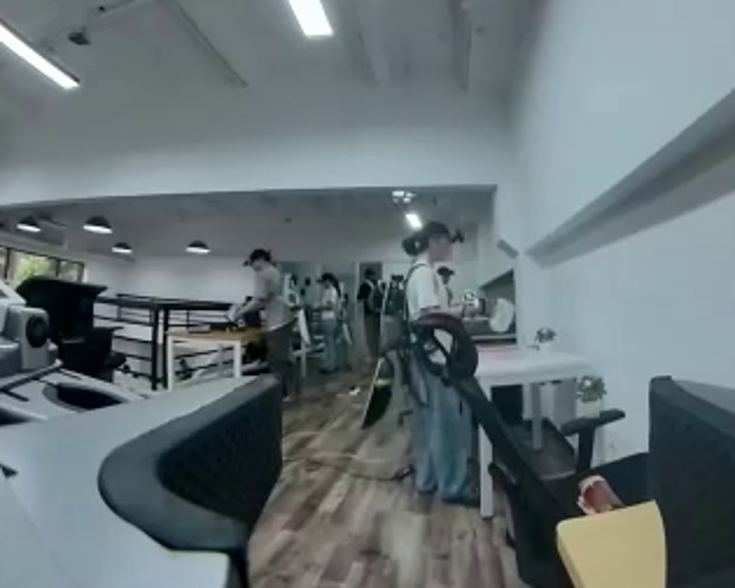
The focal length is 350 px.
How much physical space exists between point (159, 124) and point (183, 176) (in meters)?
0.80

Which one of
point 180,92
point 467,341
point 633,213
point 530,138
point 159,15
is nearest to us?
point 467,341

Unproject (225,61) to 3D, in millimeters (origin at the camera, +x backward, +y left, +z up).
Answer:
(-3057, 1538, 2164)

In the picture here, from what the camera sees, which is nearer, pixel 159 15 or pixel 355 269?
pixel 159 15

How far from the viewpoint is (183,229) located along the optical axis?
5.65 meters

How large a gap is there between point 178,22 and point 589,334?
3951mm

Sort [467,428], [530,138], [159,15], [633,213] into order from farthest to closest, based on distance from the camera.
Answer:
[159,15] → [530,138] → [467,428] → [633,213]

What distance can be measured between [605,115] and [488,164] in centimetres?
191.2

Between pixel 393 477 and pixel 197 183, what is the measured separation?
3131 mm

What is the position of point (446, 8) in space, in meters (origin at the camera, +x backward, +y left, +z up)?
(-2.018, -0.477, 2.085)

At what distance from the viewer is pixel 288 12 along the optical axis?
236.8cm

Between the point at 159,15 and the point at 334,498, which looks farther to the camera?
the point at 159,15

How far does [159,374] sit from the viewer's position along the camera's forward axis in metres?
3.67

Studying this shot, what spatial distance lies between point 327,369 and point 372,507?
11.818ft

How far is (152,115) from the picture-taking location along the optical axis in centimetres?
366.0

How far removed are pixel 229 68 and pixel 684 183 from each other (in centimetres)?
393.3

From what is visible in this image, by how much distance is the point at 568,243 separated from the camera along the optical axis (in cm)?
196.3

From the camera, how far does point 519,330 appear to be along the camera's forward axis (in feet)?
9.47

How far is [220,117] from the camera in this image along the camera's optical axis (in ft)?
11.32

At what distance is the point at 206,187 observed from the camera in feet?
11.28

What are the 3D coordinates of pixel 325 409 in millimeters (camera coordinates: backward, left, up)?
(-3692, 435, -1149)

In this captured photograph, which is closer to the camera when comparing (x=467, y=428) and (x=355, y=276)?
(x=467, y=428)

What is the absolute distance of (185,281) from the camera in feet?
18.42
